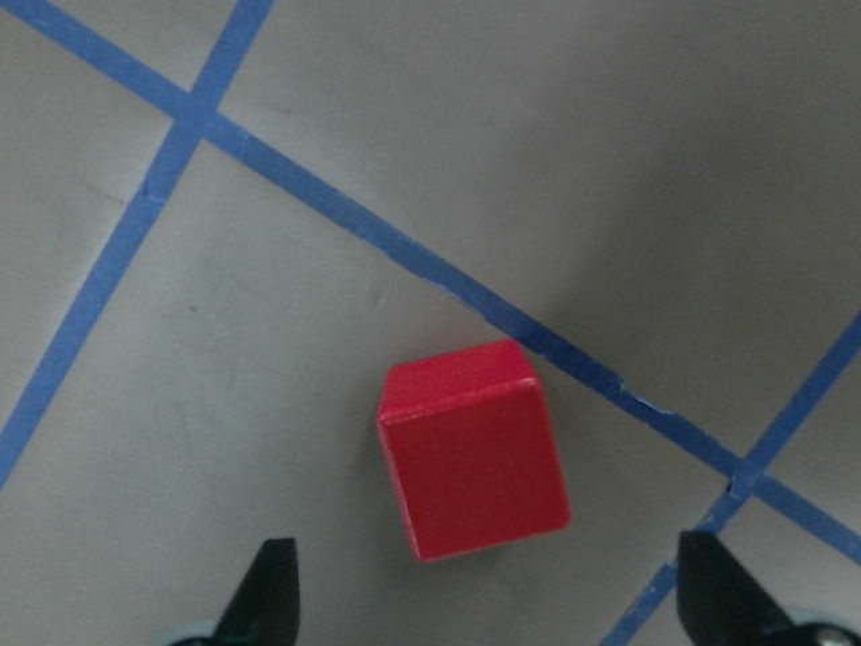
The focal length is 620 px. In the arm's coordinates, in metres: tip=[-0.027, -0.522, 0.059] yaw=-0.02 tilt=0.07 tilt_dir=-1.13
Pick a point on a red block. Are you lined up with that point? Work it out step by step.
Red block: pixel (471, 450)
Spot straight below the gripper: (473, 504)
Error right in the image ~ -0.001 m
Error up in the image ~ 0.017 m
Image right, in the arm's axes = (cos(yaw), sin(yaw)) = (cos(-0.02), sin(-0.02)) = (1.000, -0.020)
Image up, in the arm's axes = (-sin(yaw), cos(yaw)) = (0.020, 1.000)
Move = error right * image right + error up * image up = -0.001 * (1.000, -0.020) + 0.017 * (0.020, 1.000) = (-0.001, 0.017) m
Goal = tip + move = (-0.027, -0.522) + (-0.001, 0.017) = (-0.028, -0.505) m
Distance to move = sqrt((-0.001)**2 + 0.017**2) = 0.017 m
Lined up (within 0.02 m)? 0.017 < 0.02, so yes
